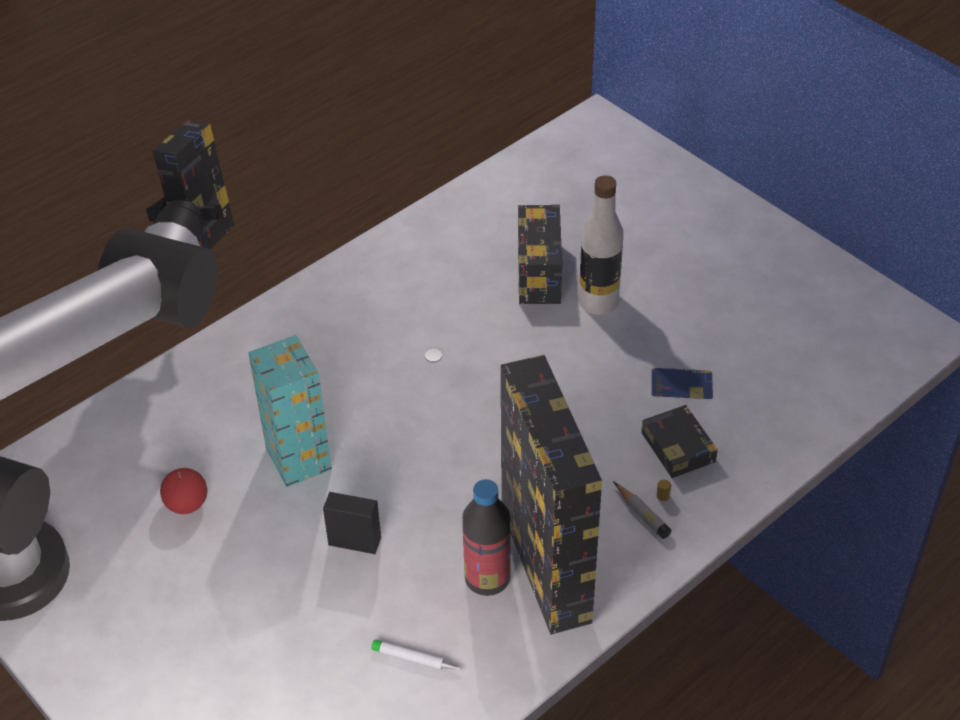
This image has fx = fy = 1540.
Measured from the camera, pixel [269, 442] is 2.07 m away.
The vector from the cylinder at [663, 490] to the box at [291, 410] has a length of 0.50 m.
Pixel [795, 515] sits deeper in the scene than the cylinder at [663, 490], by 0.81 m.
